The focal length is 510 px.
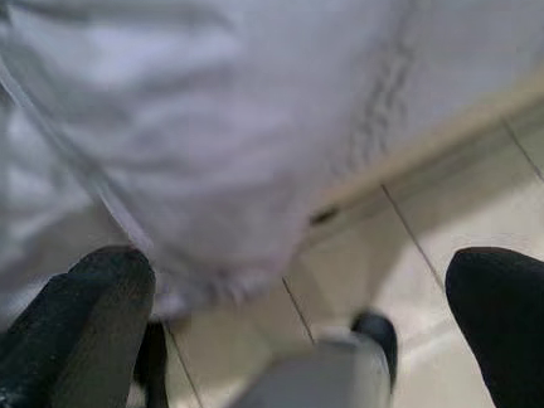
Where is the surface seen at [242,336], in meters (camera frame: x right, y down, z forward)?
(-0.041, 0.182, 0.686)

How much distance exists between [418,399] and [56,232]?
508 millimetres

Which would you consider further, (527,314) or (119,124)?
(119,124)

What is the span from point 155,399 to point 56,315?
66.9 centimetres

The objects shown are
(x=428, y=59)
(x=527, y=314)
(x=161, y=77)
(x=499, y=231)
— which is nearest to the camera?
(x=527, y=314)

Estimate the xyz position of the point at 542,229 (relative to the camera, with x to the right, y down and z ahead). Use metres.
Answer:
(0.345, 0.033, 0.648)

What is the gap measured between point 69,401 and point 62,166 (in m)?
0.219

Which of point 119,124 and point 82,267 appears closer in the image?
point 82,267

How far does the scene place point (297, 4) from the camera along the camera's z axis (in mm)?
243

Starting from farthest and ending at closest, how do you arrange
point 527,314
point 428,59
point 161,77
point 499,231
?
1. point 499,231
2. point 428,59
3. point 161,77
4. point 527,314

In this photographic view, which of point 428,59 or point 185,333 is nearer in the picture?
point 428,59

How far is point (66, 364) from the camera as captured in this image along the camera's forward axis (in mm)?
64

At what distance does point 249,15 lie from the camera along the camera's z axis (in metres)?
0.238

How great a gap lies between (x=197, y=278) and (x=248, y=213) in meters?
0.078

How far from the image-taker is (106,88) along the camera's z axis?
0.243m

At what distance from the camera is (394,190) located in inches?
27.19

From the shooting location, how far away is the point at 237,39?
0.786 ft

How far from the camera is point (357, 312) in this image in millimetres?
667

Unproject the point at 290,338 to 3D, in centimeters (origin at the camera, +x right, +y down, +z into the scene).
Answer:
(2.4, 18.0, 67.2)

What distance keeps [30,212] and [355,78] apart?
0.649 feet

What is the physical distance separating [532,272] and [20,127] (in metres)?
0.245

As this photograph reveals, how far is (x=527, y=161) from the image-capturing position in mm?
670

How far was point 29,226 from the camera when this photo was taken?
301 mm
